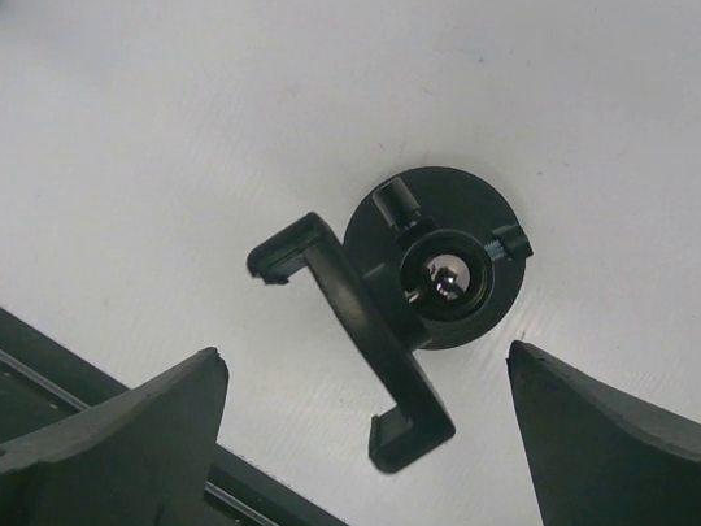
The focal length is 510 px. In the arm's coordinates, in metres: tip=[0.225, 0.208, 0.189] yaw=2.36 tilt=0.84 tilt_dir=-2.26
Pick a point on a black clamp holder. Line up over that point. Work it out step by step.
Black clamp holder: pixel (417, 278)
Going straight down, the gripper lands at: (366, 355)
Gap right in the image ≈ 0.014 m
Gap up in the image ≈ 0.023 m
Image right, in the arm's axes = (cos(yaw), sin(yaw)) = (cos(2.36), sin(2.36)) = (-0.710, 0.704)
Image up, in the arm's axes = (-sin(yaw), cos(yaw)) = (-0.704, -0.710)
Move = gap right × image right + gap up × image up = 0.014 × (-0.710, 0.704) + 0.023 × (-0.704, -0.710) = (-0.026, -0.006) m
Target = tip + move = (0.225, 0.208) + (-0.026, -0.006) = (0.199, 0.202) m
Distance to move = √((-0.026)² + (-0.006)²) = 0.027 m
Already lined up (within 0.02 m)? 0.027 ≥ 0.02, so no
